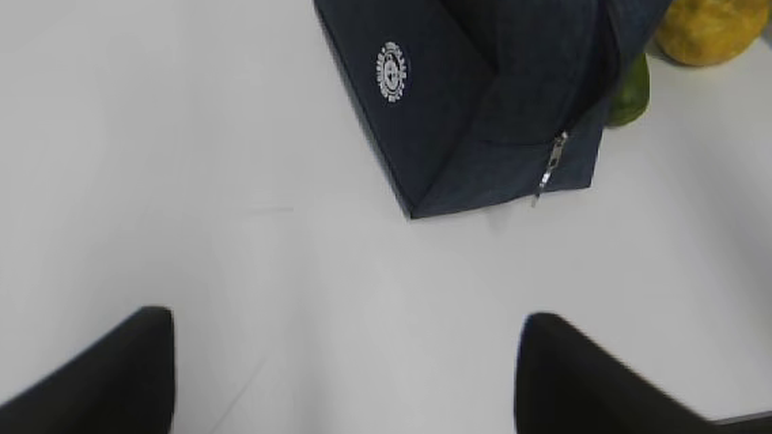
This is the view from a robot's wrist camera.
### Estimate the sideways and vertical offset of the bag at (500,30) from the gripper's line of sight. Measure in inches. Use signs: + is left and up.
(-1.7, 1.8)

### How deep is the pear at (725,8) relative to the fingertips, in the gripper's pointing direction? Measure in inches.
7.5

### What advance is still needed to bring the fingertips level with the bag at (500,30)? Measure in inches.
3.6

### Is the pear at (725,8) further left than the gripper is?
no

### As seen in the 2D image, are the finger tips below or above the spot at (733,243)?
below

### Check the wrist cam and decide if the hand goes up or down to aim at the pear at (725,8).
up

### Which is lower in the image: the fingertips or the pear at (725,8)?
the fingertips

